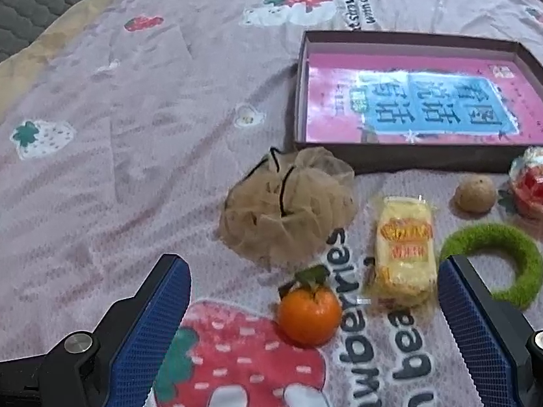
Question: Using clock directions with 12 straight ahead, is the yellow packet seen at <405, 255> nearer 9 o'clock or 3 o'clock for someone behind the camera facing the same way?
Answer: 3 o'clock

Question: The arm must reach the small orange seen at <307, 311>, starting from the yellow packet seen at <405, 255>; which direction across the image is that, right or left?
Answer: left

